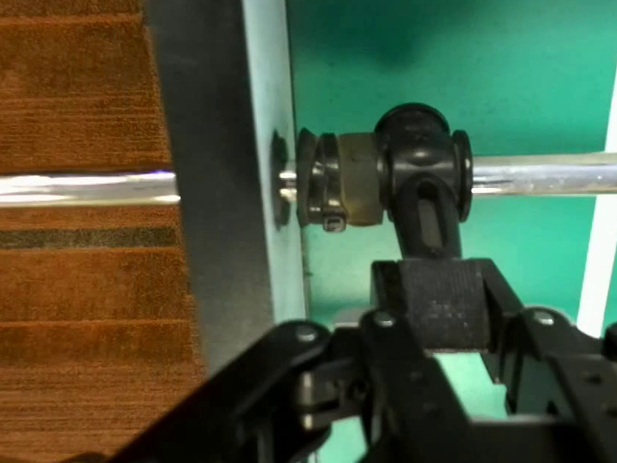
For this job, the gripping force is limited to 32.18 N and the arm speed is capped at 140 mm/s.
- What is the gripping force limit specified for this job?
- 32.18 N
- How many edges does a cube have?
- Twelve edges
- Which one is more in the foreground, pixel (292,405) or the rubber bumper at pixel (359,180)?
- Pixel (292,405)
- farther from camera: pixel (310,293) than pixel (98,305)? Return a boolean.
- False
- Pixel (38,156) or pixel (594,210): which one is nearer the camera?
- Pixel (594,210)
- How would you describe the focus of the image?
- The rod and its fittings are reasonably clear, while the gripper parts nearest the camera are blurred.
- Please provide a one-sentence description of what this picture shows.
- The picture shows a close view of what appears to be a table football game, with a metal rod carrying a black fitting and ring-shaped bumpers over a green surface, a dark side wall, a brown striped surface to the left, and black gripper parts in the foreground.
